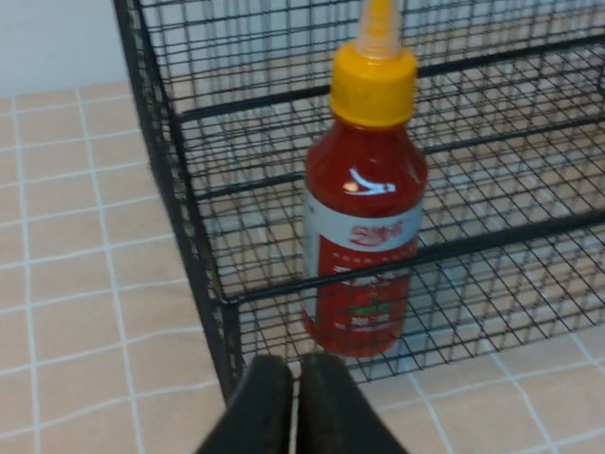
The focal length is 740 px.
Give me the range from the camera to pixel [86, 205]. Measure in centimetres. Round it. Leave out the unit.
48
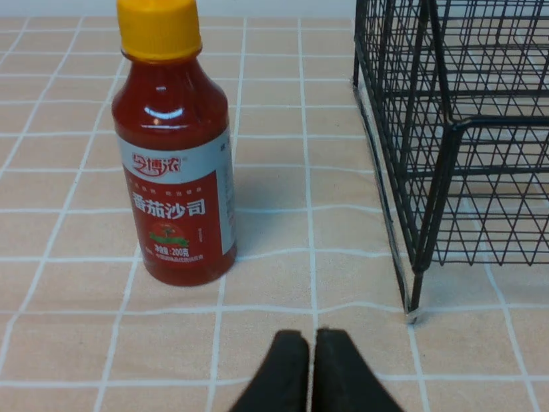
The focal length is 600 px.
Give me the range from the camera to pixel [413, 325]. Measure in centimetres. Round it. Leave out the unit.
29
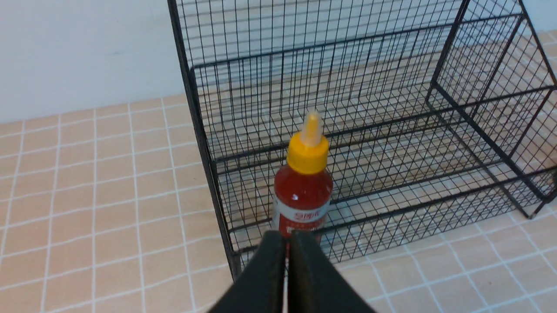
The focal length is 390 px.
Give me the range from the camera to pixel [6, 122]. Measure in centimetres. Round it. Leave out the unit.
56
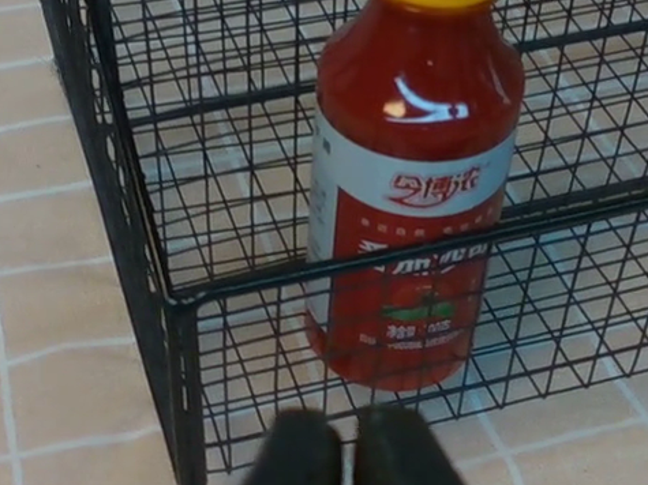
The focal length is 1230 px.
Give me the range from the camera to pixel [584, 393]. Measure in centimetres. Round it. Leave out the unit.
39
